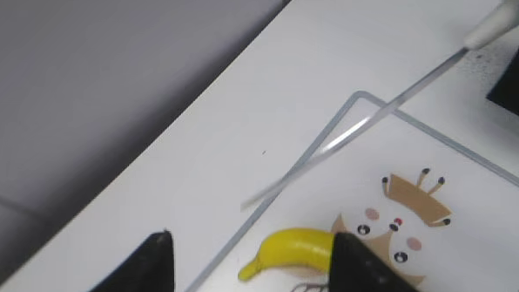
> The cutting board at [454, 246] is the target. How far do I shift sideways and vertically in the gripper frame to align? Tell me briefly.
Shift 18.4 cm to the right and 14.0 cm down.
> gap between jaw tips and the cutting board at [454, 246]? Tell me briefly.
The cutting board at [454, 246] is 32.5 cm away.
